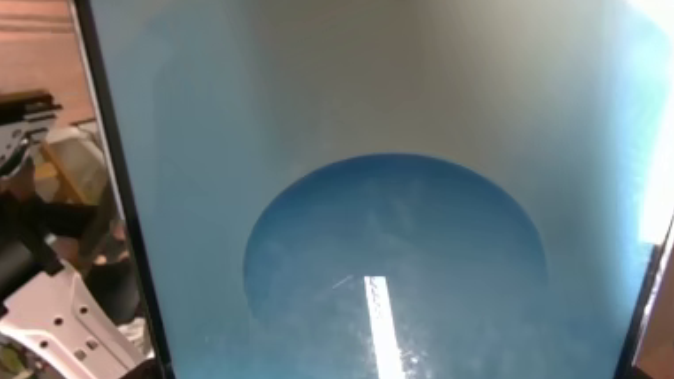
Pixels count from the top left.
<question>Find the distance between pixel (669, 2) and the camera. Tell me briefly.</question>
<answer>About 0.058 meters from the camera.</answer>
<question>Could you work out the distance between pixel (218, 89) and pixel (538, 216)? Tell me briefly.</question>
<answer>Just about 0.042 meters.</answer>
<question>Guess how far pixel (483, 376) is from the lens. Tell me briefly.</question>
<answer>The depth is 0.085 meters.</answer>
<question>camera to pixel (131, 50) distance pls
Tell me briefly.</question>
<answer>About 0.067 meters from the camera.</answer>
